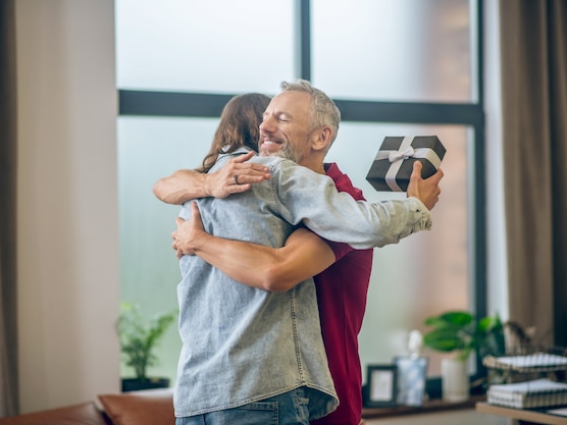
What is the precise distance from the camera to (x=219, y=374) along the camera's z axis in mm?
1612

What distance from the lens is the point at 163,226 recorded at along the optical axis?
373 centimetres

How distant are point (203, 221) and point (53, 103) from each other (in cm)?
188

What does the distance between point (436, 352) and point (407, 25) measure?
5.37 feet

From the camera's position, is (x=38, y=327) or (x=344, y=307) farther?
(x=38, y=327)

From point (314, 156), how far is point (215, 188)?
28cm

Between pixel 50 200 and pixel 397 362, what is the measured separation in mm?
1777

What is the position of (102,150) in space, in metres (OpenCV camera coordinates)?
(-0.74, -0.25, 3.47)

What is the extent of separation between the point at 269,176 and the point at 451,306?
9.55 feet

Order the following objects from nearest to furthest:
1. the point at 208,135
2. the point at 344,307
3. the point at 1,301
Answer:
the point at 344,307, the point at 1,301, the point at 208,135

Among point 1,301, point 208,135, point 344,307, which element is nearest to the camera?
point 344,307

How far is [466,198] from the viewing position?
14.6ft

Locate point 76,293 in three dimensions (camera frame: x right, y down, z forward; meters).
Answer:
(-0.83, 0.33, 3.43)

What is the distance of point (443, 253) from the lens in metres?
4.37

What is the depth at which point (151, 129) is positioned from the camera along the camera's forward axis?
147 inches

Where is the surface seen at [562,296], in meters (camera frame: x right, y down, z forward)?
(1.44, 0.43, 4.41)

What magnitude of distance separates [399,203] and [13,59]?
2150 millimetres

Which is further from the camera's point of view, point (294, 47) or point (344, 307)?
point (294, 47)

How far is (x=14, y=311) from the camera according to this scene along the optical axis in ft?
10.8

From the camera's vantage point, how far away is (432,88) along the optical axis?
4.36 meters

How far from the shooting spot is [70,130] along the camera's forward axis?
11.3 ft

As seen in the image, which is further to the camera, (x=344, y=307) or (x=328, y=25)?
(x=328, y=25)

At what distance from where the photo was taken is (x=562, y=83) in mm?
4328
